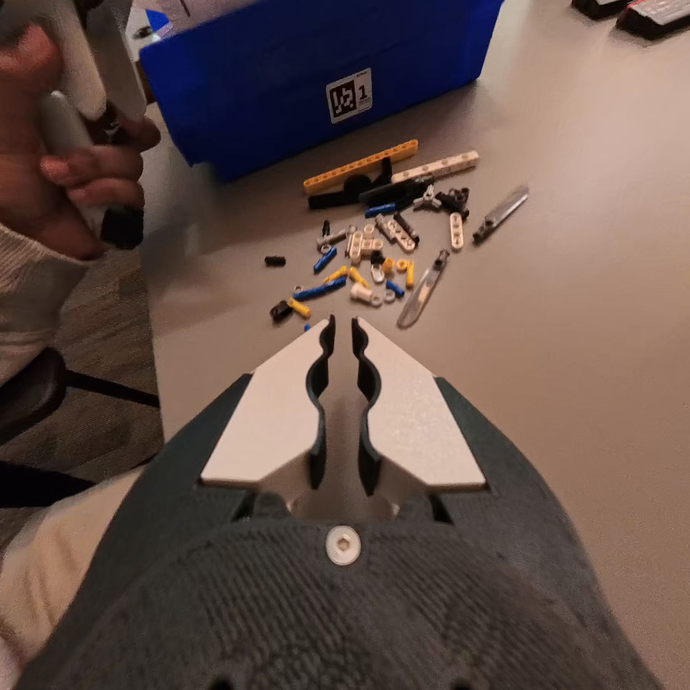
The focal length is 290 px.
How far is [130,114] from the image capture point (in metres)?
0.18

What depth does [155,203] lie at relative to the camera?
0.29m

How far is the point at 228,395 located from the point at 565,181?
27.5 cm

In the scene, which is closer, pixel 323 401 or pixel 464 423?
pixel 464 423

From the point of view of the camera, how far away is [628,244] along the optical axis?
189mm

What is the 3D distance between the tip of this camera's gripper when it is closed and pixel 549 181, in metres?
0.20

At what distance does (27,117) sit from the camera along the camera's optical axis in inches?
6.41

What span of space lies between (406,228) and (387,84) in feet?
0.48

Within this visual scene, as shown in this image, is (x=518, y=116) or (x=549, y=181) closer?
(x=549, y=181)

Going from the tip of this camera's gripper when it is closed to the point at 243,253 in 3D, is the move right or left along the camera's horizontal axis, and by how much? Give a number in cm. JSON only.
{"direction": "left", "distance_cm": 8.5}

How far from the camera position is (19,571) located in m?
0.22

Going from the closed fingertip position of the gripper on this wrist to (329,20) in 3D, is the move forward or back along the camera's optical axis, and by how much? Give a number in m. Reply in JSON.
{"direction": "forward", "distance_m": 0.049}

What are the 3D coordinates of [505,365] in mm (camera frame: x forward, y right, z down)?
(172, 96, 12)

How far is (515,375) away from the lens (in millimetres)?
169

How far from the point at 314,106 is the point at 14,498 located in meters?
0.51

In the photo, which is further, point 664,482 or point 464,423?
point 664,482

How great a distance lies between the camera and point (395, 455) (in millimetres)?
70

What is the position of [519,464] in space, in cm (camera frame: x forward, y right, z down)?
(6.8, 4.1, 2.8)

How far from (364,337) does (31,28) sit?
224 mm

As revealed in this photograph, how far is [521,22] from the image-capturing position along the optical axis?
0.30 m

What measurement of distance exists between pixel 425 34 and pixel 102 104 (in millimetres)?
239

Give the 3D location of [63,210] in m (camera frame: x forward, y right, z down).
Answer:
(0.198, -0.192, -0.092)

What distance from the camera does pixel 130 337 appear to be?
112.1cm

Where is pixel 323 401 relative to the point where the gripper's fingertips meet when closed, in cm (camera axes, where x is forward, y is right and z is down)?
(2.9, -1.3, 5.0)

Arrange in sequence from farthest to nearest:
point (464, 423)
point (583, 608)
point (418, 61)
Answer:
point (418, 61) > point (464, 423) > point (583, 608)

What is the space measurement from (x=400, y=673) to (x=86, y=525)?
0.31m

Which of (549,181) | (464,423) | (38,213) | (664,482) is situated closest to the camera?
(464,423)
